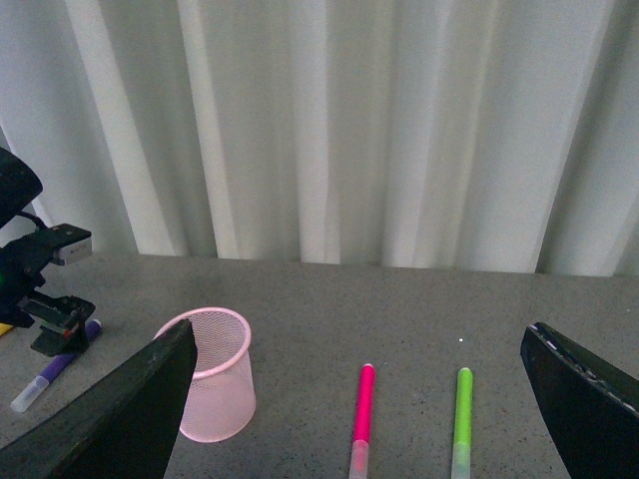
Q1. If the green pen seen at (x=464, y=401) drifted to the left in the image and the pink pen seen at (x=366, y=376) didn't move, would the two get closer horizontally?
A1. yes

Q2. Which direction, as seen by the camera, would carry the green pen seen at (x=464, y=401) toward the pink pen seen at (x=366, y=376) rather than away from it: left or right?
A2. left

